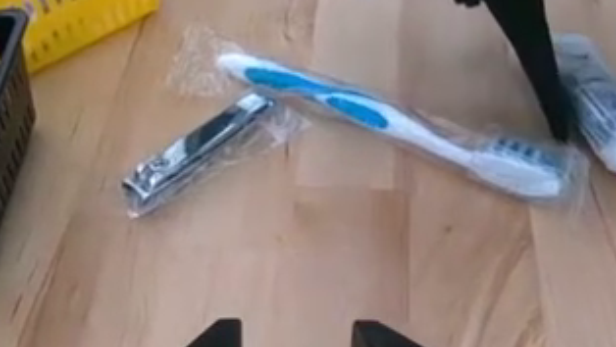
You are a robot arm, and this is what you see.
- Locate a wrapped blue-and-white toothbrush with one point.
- 393,114
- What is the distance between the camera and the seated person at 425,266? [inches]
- I can't see the seated person here.
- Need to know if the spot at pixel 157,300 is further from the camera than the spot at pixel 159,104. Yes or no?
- no
